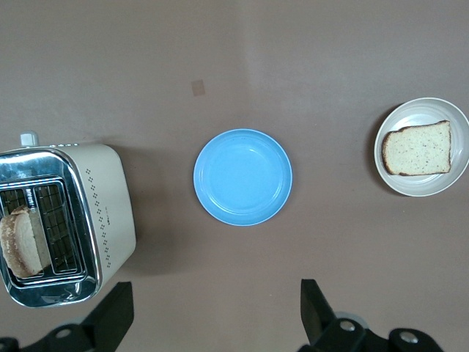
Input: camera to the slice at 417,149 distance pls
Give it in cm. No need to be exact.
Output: 57 cm
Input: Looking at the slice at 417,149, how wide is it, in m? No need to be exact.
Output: 0.14 m
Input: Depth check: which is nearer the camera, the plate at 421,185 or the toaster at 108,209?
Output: the toaster
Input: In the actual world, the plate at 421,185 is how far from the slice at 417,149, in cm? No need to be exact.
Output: 8 cm
